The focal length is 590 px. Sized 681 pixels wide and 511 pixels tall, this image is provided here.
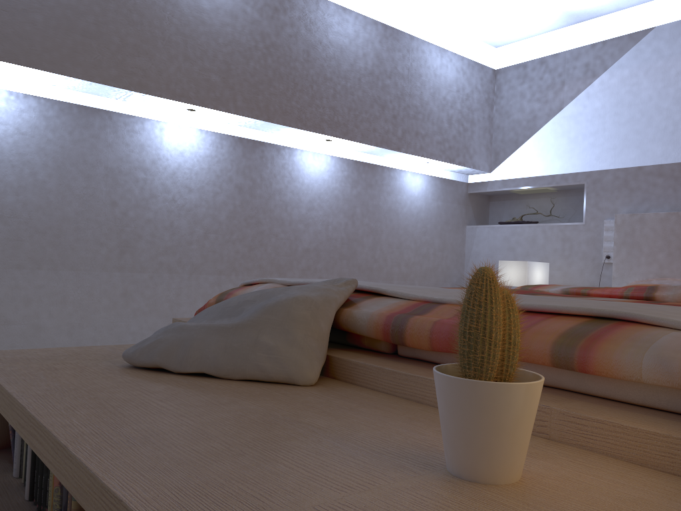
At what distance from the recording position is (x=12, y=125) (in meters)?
2.75

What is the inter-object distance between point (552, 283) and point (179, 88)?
287 centimetres

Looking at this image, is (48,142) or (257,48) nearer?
(48,142)

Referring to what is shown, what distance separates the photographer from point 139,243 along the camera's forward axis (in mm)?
3142

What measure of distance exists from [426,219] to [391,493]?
3975mm

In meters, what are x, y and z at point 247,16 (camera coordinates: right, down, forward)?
(-0.52, -1.33, 3.28)

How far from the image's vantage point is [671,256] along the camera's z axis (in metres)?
3.56

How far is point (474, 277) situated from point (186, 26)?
9.10 ft

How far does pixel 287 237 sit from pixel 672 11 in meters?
2.82

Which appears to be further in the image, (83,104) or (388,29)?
(388,29)

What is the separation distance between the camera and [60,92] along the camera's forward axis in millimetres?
2882

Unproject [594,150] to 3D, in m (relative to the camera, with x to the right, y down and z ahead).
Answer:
(1.75, -0.73, 4.07)

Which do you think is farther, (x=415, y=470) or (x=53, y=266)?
(x=53, y=266)

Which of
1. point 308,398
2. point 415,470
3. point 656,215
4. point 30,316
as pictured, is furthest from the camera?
point 656,215

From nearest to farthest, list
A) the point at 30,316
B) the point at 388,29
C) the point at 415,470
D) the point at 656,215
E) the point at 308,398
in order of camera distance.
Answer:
the point at 415,470 < the point at 308,398 < the point at 30,316 < the point at 656,215 < the point at 388,29

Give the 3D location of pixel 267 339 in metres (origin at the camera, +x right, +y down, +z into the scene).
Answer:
(-0.16, 0.19, 1.32)

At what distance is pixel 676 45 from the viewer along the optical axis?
369 centimetres

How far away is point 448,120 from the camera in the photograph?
4386 millimetres

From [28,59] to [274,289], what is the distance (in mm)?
1870

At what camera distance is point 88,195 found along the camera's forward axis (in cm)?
297

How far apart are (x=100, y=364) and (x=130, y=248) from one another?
5.91 ft

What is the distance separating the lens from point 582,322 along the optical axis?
3.63 feet

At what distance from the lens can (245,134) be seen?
354 centimetres
